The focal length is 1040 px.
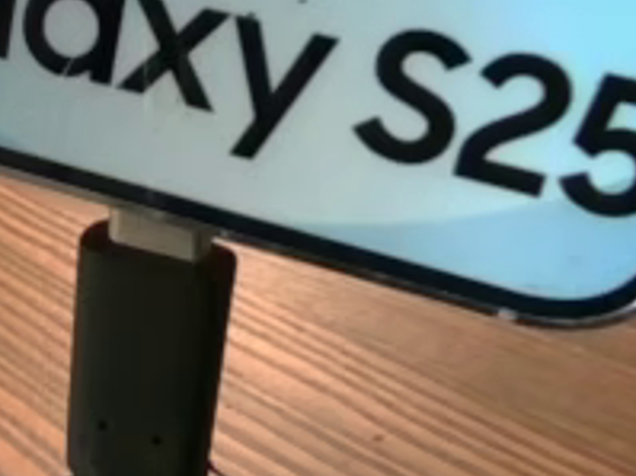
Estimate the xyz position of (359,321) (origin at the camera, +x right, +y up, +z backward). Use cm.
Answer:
(1.4, -3.1, -41.4)

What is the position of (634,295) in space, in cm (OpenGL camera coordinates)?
(1.9, -0.3, -7.0)

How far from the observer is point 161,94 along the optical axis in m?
0.071

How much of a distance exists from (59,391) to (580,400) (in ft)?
0.704

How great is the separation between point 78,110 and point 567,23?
0.033m

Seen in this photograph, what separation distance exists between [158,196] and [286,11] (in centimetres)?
1.6

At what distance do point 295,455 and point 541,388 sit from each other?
9.4 centimetres

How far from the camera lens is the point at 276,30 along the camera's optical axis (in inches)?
2.70

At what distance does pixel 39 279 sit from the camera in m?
0.473

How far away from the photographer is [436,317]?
1.327 feet

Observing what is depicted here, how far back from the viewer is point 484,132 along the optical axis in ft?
0.225

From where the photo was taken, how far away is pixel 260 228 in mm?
72

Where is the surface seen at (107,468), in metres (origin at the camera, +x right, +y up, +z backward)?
(-0.018, -0.019, -0.086)

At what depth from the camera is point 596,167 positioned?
68 millimetres

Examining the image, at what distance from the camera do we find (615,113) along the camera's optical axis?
6.7 cm

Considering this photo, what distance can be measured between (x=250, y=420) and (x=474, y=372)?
0.291 ft

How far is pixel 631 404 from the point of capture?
0.374 meters
